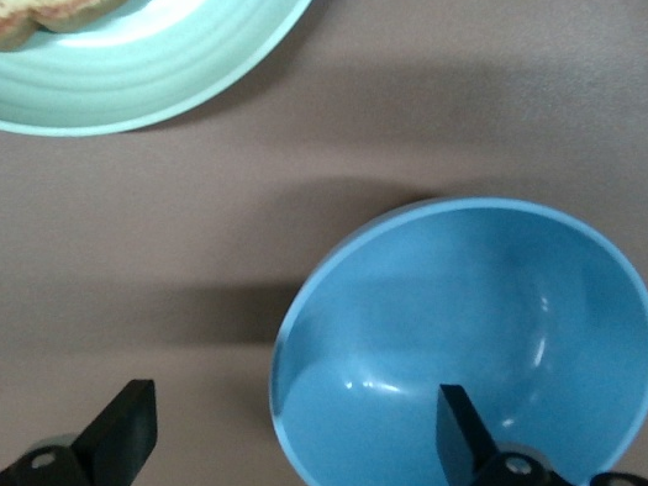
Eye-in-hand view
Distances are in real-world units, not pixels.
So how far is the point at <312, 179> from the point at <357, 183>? 0.018 metres
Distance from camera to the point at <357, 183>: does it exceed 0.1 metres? yes
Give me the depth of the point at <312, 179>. 0.193 metres
